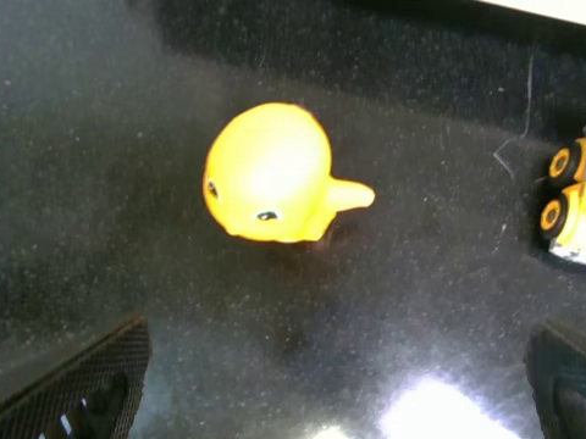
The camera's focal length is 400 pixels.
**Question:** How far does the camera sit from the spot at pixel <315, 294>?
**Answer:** Estimated at 29.5 centimetres.

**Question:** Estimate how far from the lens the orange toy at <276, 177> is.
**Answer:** Maybe 18.2 centimetres.

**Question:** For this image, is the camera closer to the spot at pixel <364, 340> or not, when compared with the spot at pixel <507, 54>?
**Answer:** yes

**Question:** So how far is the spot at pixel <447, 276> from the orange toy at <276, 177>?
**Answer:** I'd say 17.6 centimetres.

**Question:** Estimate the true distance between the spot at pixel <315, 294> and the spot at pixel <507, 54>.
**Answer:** Somewhere around 26.7 centimetres.

